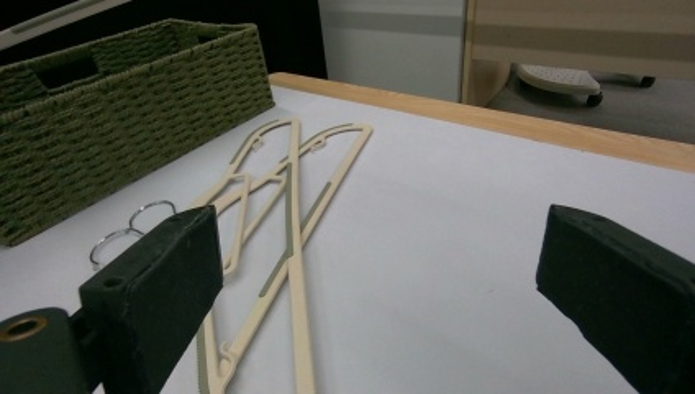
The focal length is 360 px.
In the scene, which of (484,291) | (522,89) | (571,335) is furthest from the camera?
(522,89)

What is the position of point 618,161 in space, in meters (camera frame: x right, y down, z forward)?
(0.269, -0.036, 0.348)

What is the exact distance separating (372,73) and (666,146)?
1356 mm

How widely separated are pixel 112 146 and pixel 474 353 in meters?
0.422

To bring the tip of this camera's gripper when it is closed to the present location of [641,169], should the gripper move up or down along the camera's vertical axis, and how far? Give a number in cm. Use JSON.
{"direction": "up", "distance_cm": 3.5}

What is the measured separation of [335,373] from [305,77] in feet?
1.887

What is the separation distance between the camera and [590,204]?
0.308m

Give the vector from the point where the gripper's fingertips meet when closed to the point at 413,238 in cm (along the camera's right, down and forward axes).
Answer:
(4.9, 2.7, 19.1)

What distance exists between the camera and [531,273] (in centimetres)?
26.1

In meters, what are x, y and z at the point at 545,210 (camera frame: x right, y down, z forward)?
(0.174, 0.011, 0.309)

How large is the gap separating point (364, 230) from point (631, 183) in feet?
0.815

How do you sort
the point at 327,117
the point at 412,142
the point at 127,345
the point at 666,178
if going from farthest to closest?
1. the point at 327,117
2. the point at 412,142
3. the point at 666,178
4. the point at 127,345

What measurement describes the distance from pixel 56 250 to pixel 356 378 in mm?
329

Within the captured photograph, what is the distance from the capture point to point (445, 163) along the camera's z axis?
383 millimetres

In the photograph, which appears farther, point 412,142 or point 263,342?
point 412,142

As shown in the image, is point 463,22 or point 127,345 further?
point 463,22

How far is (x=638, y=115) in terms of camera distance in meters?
1.490

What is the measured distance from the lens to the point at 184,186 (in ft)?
1.360

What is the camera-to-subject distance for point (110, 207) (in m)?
0.400

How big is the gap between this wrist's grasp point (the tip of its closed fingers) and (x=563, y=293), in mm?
53

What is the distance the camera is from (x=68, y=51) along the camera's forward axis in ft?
1.755

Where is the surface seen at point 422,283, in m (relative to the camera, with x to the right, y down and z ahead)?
(0.057, 0.064, 0.267)

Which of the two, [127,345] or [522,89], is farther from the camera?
[522,89]

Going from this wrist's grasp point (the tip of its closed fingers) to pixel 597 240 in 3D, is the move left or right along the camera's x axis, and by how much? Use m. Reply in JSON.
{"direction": "right", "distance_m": 0.045}

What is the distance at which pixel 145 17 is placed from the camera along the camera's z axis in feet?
3.255

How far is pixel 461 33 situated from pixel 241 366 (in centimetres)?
145.1

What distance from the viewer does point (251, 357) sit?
238 millimetres
